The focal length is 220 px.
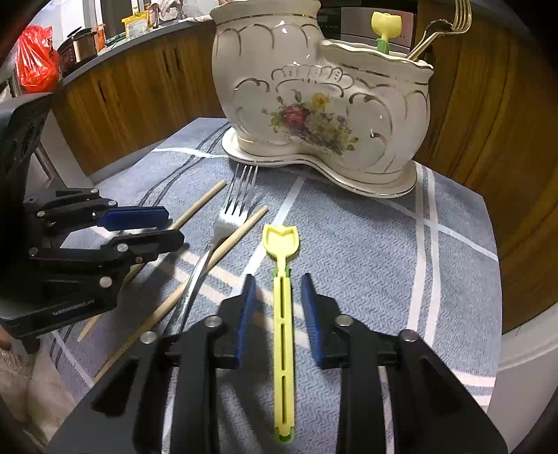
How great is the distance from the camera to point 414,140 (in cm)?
11.2

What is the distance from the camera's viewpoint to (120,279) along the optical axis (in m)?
0.09

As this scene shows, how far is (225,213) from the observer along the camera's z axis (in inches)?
6.51

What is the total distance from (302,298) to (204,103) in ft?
4.25

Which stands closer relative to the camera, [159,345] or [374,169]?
[159,345]

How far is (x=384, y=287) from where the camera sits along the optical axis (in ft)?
0.40

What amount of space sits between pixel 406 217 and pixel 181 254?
18.0 cm

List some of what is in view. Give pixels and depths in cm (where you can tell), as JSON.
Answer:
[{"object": "red bag", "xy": [35, 62]}, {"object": "yellow plastic utensil", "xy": [282, 307], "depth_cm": 11.8}]

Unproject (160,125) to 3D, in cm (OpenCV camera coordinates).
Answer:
(-68.5, -61.8, 103.8)

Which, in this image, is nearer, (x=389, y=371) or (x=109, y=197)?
(x=389, y=371)

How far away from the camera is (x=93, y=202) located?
11.9 centimetres

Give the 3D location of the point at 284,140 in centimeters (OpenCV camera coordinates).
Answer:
(0.6, -7.0, 15.9)

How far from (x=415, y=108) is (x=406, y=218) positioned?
0.301 ft

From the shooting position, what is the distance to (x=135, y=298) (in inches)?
4.84

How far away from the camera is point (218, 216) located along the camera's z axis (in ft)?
0.54

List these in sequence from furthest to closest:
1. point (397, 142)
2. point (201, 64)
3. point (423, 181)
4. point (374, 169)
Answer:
point (201, 64)
point (423, 181)
point (374, 169)
point (397, 142)

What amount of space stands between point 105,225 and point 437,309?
241 millimetres

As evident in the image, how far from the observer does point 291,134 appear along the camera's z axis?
0.499 ft
